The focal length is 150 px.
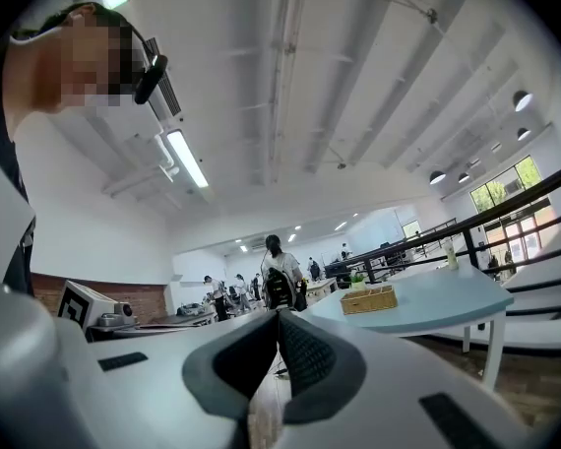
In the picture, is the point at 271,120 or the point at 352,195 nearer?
the point at 271,120

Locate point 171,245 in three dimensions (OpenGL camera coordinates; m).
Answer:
(-2.594, -0.463, -3.046)

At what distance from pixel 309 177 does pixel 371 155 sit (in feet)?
7.400

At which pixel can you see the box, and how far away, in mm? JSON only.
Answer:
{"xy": [369, 300], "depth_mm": 658}

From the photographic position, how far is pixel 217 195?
362.4cm

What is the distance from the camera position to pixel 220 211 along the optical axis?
11.426ft

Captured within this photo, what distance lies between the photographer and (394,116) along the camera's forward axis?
107.54 inches

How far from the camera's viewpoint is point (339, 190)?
4.102 m

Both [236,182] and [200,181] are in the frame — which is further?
[236,182]

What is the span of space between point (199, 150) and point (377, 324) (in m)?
3.144

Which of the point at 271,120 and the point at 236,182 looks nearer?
the point at 271,120

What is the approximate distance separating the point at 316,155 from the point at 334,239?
11.010 ft

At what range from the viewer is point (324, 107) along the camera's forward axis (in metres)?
2.408

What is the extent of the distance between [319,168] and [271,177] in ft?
4.802

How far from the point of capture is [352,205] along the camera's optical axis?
13.125 feet

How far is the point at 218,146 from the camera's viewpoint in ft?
7.997

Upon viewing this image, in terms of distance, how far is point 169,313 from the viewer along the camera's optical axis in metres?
2.397

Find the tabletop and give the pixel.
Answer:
(439, 290)

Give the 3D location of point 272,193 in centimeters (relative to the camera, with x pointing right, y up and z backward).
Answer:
(-21.6, 80.1, -379.1)
